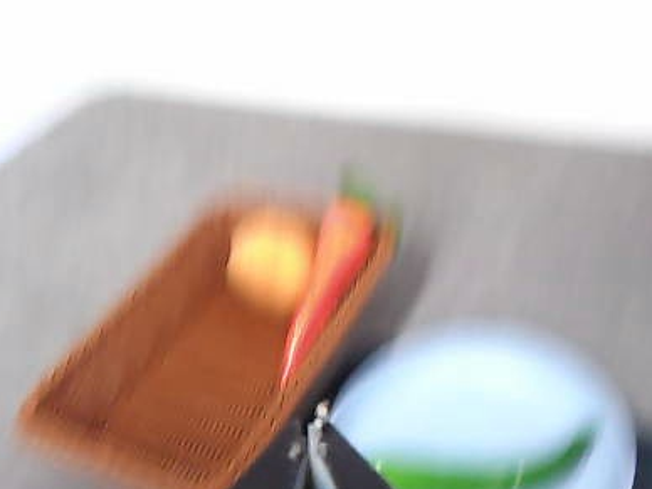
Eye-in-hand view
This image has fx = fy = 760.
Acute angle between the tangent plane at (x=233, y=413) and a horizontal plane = 1°
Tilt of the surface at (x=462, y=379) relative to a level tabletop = 25°
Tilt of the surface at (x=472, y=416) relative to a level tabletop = 2°
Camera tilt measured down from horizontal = 38°
